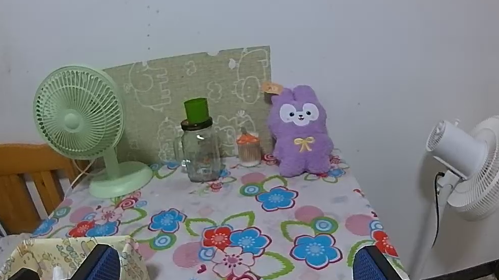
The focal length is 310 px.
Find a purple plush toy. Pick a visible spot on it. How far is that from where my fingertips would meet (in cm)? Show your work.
Where the fingertips would meet: pixel (238, 248), depth ≈ 12.9 cm
Purple plush toy: pixel (303, 146), depth ≈ 66.9 cm
Forward = object depth - fingertip depth = 66.9 - 12.9 = 54.0 cm
Right of the fingertips ≈ 14.8 cm
Down from the fingertips ≈ -7.3 cm
Distance = sqrt(forward^2 + right^2 + down^2) = sqrt(54.0^2 + 14.8^2 + (-7.3)^2) = 56.5 cm
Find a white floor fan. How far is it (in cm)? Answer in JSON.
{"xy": [483, 162], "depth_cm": 58.7}
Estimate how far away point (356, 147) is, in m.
0.814
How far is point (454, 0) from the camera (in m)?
0.618
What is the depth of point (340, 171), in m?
0.682
